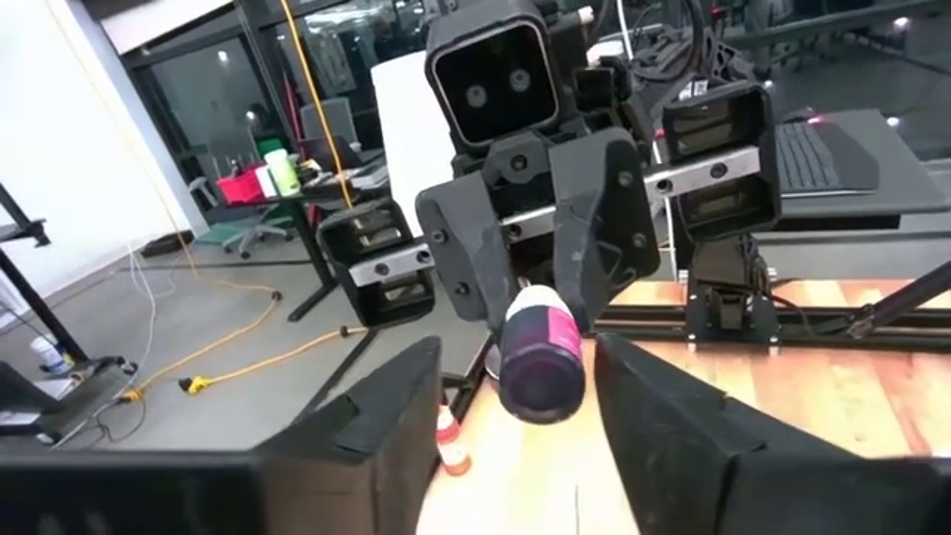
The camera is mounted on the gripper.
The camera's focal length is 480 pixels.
Find the left/right offset of the pink food coloring bottle relative to the tips of the gripper. A rough figure will do.

right: 2 millimetres

